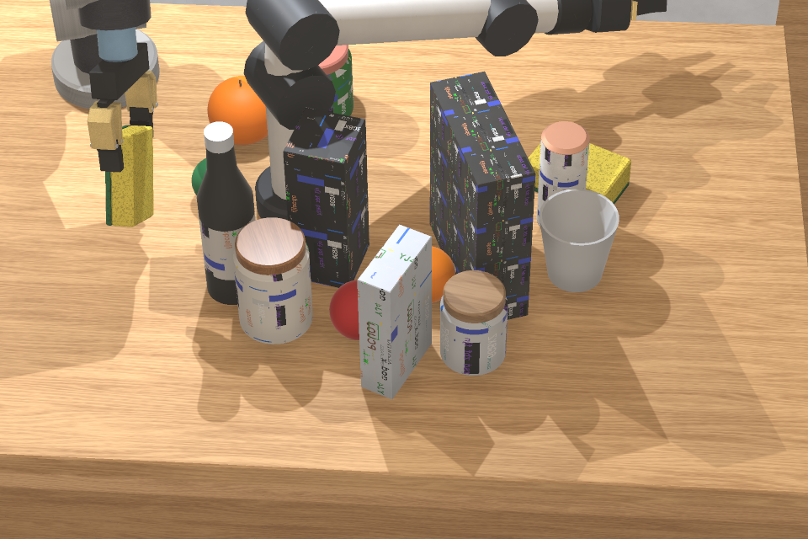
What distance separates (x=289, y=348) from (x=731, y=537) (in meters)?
1.161

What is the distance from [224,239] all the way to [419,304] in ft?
0.733

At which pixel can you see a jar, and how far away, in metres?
(273, 280), 2.079 metres

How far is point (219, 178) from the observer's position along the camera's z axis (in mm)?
2078

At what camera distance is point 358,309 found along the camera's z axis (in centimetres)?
202.6

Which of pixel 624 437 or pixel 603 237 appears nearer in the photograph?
pixel 624 437

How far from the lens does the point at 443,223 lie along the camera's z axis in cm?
220.7

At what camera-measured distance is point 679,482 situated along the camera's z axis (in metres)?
2.025

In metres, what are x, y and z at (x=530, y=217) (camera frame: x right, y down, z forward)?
(0.131, -0.054, 2.072)

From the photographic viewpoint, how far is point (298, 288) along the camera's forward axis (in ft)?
6.902

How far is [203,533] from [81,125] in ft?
2.959

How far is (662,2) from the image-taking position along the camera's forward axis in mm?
2383

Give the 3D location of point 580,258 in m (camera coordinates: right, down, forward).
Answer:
(0.190, -0.011, 2.155)

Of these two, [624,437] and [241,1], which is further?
[241,1]

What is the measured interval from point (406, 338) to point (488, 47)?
39.2cm

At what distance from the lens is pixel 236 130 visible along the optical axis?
232.9 centimetres

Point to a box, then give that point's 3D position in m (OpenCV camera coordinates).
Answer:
[395,311], at (-0.009, 0.042, 2.014)

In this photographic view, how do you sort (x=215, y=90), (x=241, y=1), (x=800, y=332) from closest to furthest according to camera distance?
(x=800, y=332) < (x=215, y=90) < (x=241, y=1)

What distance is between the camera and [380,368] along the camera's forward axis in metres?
2.076
